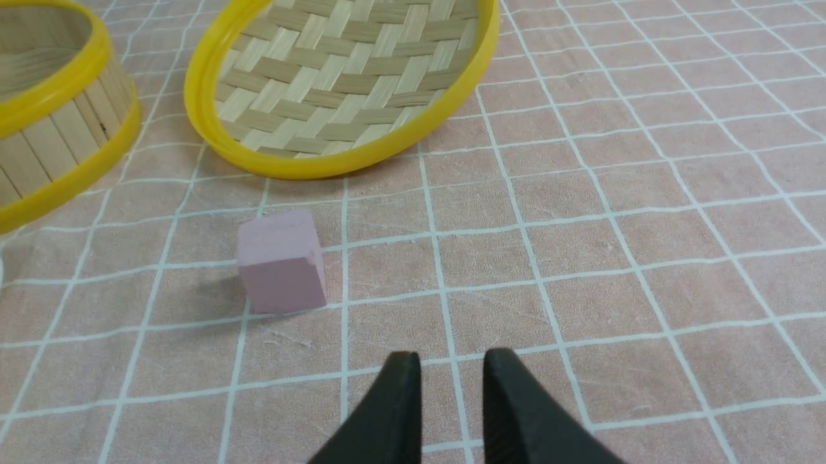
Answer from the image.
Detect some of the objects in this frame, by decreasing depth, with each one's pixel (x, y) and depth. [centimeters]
yellow woven basket lid: [289, 89]; 42.4 cm
yellow bamboo basket: [70, 111]; 35.5 cm
pink cube: [281, 264]; 26.4 cm

